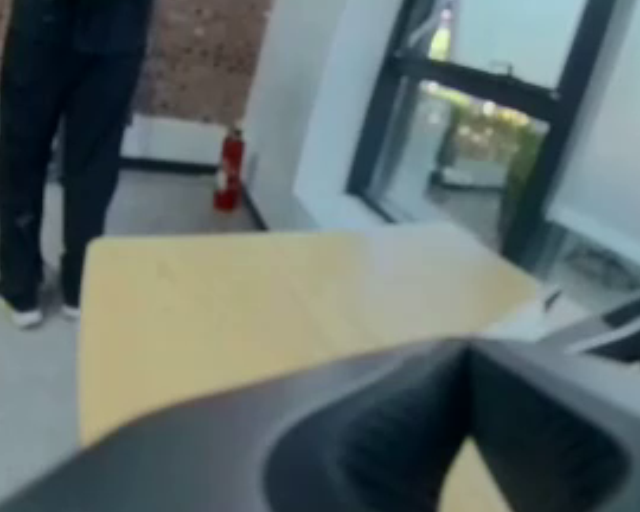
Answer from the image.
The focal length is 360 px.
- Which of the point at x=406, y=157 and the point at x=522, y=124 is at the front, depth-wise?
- the point at x=522, y=124
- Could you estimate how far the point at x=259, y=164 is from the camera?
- 2.11 m
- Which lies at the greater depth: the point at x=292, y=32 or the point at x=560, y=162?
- the point at x=292, y=32
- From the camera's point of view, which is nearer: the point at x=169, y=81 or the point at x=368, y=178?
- the point at x=368, y=178
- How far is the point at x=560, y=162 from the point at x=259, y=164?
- 1.69 m
